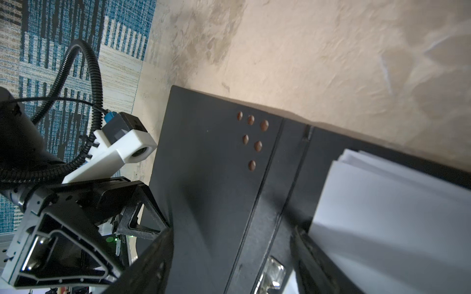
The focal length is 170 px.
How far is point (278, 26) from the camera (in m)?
0.13
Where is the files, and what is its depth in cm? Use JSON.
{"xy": [395, 216], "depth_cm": 7.0}
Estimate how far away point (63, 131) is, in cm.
52.0
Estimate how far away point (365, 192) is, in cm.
7.8
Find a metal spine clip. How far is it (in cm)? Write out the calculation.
Pixel: (274, 275)
Edges: (261, 274), (282, 282)
Span in the image = sqrt((282 - 261)^2 + (282 - 274)^2) = 22 px
True span ≈ 1.4 cm
Distance = focal length * true span / span in the image = 170 * 1.4 / 22 = 10.8 cm
